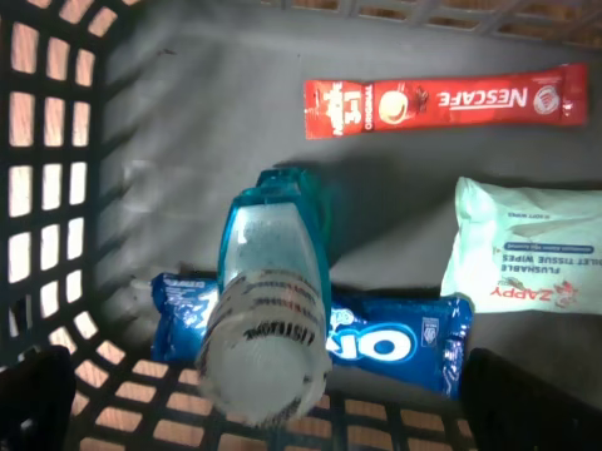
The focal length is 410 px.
Which of the blue Oreo pack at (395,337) or the pale green soft packet at (557,248) does not have the other one to its left, from the camera's view?
Options: the pale green soft packet | the blue Oreo pack
-> the blue Oreo pack
If detections are sorted by top-left-origin y in descending order, which comes first, the pale green soft packet at (557,248) or the blue Oreo pack?
Options: the pale green soft packet | the blue Oreo pack
-> the blue Oreo pack
If the pale green soft packet at (557,248) slid steadily rightward across the picture while the blue Oreo pack stayed put, would their side-to-side gap shrink at first?
Options: no | yes
-> no
If someone viewed this photo upside down, would the blue Oreo pack look lower than the pale green soft packet at (557,248) to them?
Options: yes | no
-> no
